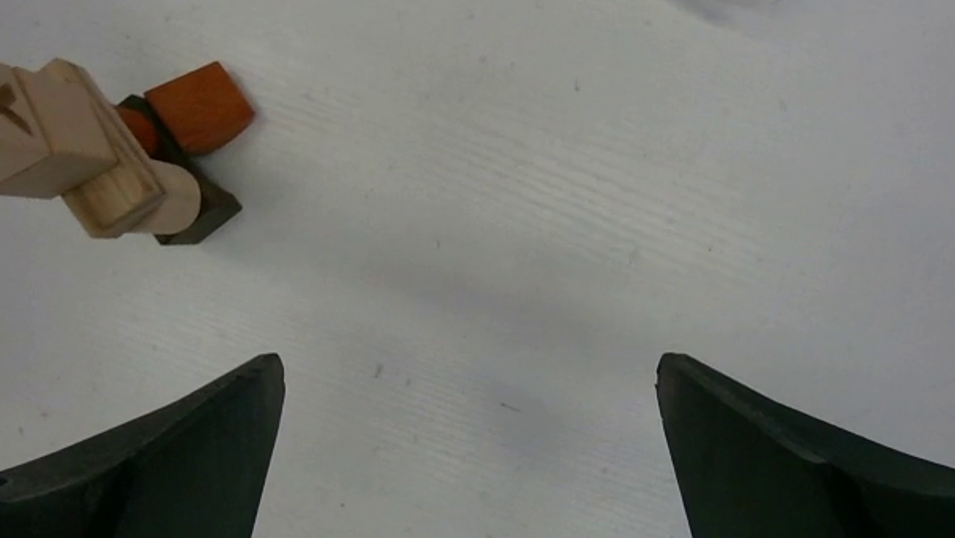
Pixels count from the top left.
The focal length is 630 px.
Query: Looking at this photo directly, which side of the picture is the orange block near (203, 108) on, left or right?
Result: Left.
Query: Imagine walking toward the camera from a point far beyond both objects along its line of sight. Which would you reach first, the orange block near (203, 108) or the tan block near (2, 142)?
Result: The orange block.
Query: Does the orange block near (203, 108) fail to be nearer the camera than the tan block near (2, 142)?
Result: Yes.
Query: If the robot visits the tan block near (2, 142) first and then the orange block near (203, 108), which way does it travel between them, left or right?
Result: Right.
Query: With x increasing rightward, is the step dx from the image centre to the tan block near (2, 142) positive?
Result: No.
